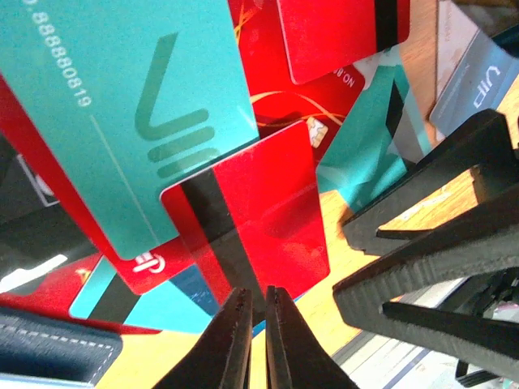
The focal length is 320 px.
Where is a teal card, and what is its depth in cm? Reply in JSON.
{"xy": [130, 87], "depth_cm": 7.8}
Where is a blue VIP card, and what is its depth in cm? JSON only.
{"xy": [381, 141], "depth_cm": 13.9}
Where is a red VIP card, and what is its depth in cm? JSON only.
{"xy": [330, 34], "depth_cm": 10.1}
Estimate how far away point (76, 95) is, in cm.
7.4
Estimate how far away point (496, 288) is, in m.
0.27
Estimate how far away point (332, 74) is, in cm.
10.9
